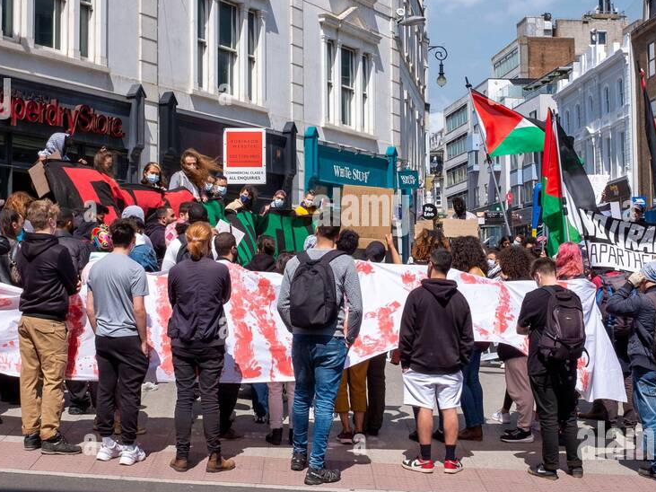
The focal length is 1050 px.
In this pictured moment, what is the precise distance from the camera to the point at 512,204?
78318mm

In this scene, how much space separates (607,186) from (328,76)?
27612mm

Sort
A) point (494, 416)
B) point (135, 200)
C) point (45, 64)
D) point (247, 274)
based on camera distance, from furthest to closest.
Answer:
point (45, 64)
point (135, 200)
point (494, 416)
point (247, 274)

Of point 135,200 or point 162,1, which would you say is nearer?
point 135,200

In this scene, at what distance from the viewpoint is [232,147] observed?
19847mm

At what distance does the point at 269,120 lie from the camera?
26.4 meters

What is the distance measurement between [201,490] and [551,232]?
731 centimetres

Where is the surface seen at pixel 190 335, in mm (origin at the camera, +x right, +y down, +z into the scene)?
(-1094, 713, 8392)

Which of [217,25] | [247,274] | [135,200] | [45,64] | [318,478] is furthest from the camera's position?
[217,25]

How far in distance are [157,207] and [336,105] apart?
16.7m

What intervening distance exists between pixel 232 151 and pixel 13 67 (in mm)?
4175

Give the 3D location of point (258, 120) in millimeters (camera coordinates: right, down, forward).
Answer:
(-1695, -3077, 25842)

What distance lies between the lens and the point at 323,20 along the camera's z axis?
1129 inches

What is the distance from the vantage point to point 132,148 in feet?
70.1

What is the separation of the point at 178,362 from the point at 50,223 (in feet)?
5.20

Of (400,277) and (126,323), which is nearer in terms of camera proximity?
(126,323)

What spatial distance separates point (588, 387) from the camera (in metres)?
9.93

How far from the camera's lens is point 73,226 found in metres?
9.93

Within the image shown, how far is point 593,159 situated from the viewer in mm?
63536

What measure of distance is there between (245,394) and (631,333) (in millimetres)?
4927

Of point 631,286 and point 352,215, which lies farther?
point 352,215

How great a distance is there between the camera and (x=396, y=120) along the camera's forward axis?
33.0m

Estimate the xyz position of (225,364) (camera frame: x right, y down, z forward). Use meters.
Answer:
(-0.93, 1.09, 9.60)
